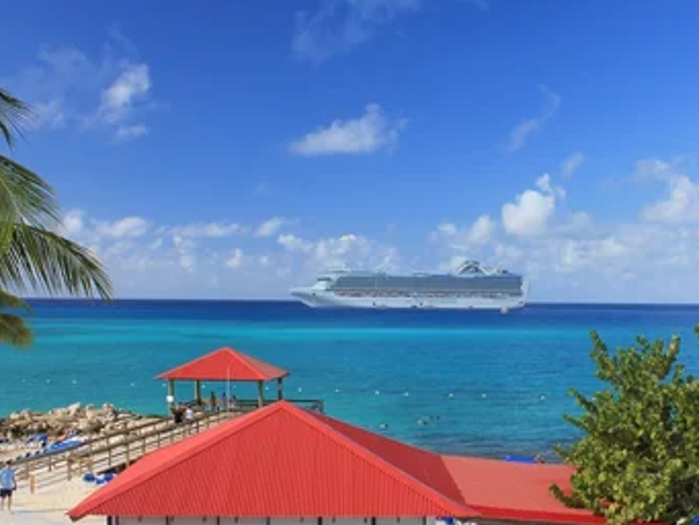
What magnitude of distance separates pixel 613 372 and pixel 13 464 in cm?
1806

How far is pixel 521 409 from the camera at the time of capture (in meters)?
49.4

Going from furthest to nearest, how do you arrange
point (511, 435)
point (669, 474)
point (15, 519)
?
point (511, 435), point (15, 519), point (669, 474)

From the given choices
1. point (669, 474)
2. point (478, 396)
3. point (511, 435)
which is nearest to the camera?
point (669, 474)

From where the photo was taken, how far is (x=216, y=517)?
40.3ft

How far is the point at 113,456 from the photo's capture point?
93.6 feet

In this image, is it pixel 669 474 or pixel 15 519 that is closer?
pixel 669 474

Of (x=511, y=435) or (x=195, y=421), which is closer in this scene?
(x=195, y=421)

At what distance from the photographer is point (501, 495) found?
45.1 feet

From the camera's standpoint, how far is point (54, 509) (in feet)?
74.6

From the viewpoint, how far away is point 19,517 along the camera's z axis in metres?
21.9

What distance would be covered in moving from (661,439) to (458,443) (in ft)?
88.1

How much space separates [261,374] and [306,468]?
12904 millimetres

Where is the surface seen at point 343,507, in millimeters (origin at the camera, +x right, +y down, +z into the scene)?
(-77, 3447, 11978)

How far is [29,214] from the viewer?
10.0 meters

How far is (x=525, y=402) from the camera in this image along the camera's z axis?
171ft

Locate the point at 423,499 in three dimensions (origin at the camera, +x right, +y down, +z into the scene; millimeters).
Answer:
(1054, 3371, 12019)

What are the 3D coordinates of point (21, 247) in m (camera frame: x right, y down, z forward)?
(-4.20, -0.19, 11.50)

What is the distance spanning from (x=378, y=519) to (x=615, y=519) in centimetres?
345

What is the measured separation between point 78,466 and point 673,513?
2067 cm

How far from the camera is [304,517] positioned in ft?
39.5

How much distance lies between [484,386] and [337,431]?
160 ft

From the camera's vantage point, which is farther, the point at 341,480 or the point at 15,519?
the point at 15,519
